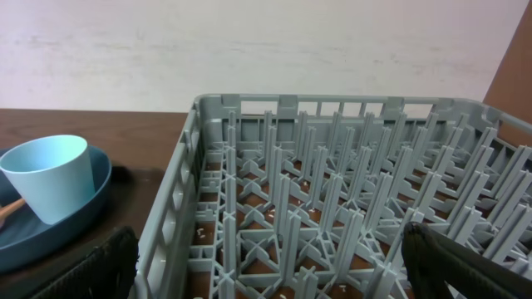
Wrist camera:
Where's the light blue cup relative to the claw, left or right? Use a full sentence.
To line up with the light blue cup, the gripper must shift left.
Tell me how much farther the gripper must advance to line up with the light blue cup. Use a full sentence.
Ignoring sideways offset, the light blue cup is ahead of the fingertips along the approach axis by 15.3 centimetres.
